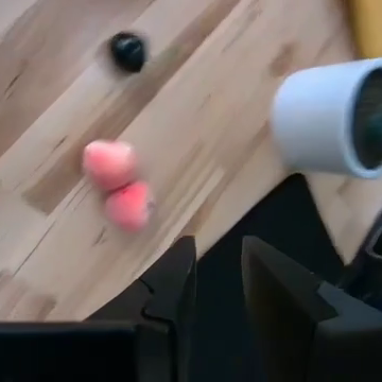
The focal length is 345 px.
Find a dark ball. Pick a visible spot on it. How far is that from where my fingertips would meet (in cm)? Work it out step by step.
Where the fingertips would meet: at (225, 253), depth ≈ 11.0 cm
Dark ball: at (128, 49), depth ≈ 20.8 cm
Ahead = object depth - fingertip depth = 20.8 - 11.0 = 9.8 cm
Right of the fingertips ≈ -4.9 cm
Down from the fingertips ≈ -10.7 cm
Straight-line distance = √(ahead² + right² + down²) = √(9.8² + (-4.9)² + (-10.7)²) = 15.3 cm
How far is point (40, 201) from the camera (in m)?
0.211
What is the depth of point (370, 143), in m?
0.268
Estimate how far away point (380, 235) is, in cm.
41.5
